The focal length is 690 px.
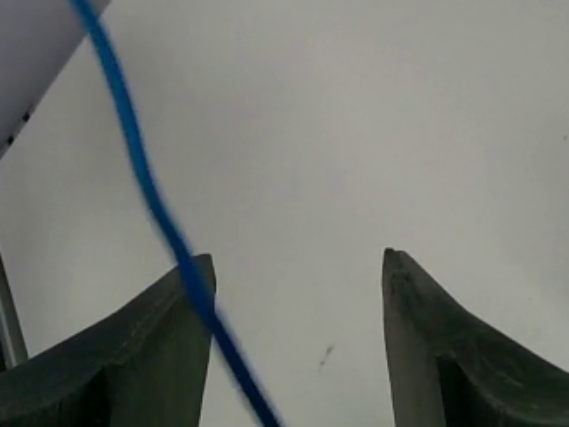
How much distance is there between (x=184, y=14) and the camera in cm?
51.9

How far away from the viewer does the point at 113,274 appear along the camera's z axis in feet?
1.51

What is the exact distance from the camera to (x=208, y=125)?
0.45 metres

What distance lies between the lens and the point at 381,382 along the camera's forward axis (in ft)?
0.96

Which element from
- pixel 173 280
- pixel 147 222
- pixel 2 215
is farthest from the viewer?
pixel 2 215

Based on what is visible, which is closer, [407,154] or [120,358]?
[120,358]

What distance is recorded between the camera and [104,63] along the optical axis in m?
0.56

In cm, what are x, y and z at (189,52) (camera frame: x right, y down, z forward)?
(-6.8, -11.6, 49.4)

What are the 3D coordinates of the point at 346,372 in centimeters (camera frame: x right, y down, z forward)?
(2.8, 7.1, 30.8)

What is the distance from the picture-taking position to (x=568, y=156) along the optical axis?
27.0 cm

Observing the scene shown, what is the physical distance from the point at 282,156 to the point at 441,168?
107mm

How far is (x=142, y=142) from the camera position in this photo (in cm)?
48.2

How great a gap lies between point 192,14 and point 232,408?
299mm

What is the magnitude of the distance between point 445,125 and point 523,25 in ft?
0.19

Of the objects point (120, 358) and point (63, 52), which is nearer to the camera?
point (120, 358)

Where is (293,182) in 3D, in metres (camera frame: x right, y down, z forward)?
(0.005, -0.017, 0.374)

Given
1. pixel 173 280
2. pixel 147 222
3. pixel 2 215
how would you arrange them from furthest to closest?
pixel 2 215 > pixel 147 222 > pixel 173 280

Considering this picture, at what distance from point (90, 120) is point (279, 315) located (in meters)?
0.29

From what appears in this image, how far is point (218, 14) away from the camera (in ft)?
1.60

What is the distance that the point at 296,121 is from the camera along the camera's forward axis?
38.9 centimetres

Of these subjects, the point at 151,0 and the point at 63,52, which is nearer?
the point at 151,0

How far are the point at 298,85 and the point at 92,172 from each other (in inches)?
8.10
